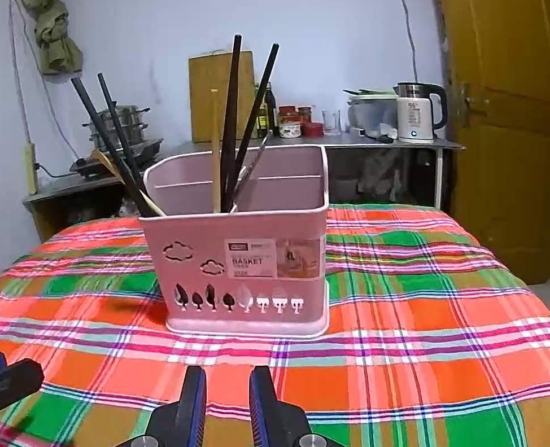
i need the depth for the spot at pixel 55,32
1.31m.
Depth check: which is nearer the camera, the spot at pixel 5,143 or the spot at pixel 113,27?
The spot at pixel 5,143.
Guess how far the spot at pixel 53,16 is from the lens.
1.27m.
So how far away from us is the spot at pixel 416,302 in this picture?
0.30m.
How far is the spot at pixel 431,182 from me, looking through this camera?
1.44m.
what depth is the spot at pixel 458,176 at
1.35m.
